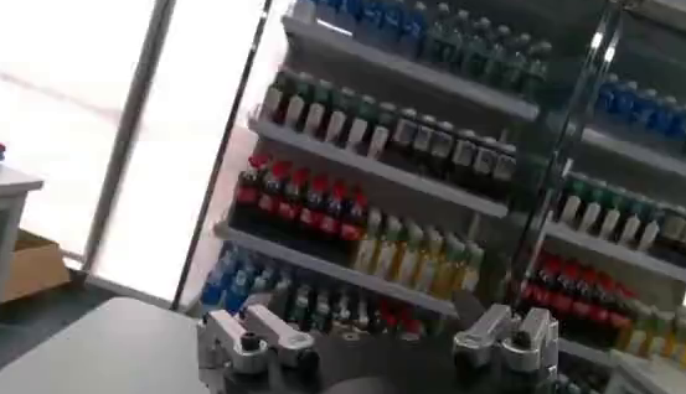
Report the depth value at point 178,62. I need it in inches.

I'd estimate 74.4 inches.

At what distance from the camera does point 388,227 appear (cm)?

It's about 134.5 centimetres away.

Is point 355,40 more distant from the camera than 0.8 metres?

Yep

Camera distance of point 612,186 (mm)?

Approximately 1379 millimetres.

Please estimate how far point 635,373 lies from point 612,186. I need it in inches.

approx 23.8 inches

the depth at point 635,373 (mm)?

Its depth is about 1095 millimetres.

